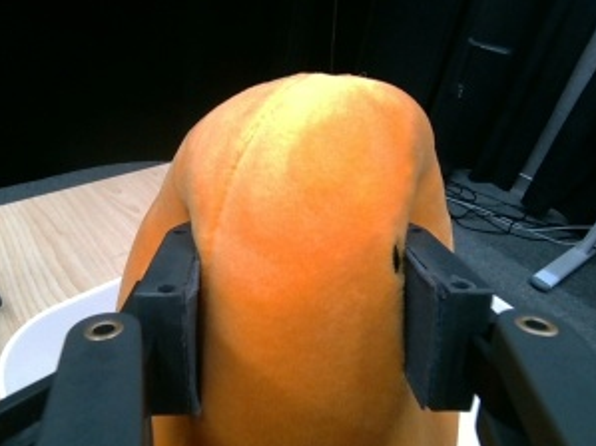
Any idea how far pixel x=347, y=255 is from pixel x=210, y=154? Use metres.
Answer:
0.035
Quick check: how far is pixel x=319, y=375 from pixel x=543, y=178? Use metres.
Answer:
2.105
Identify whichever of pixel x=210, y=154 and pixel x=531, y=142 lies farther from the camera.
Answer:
pixel x=531, y=142
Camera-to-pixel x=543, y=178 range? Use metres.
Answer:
1.908
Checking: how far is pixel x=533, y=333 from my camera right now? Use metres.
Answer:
0.067
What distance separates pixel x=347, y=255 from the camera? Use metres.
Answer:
0.079
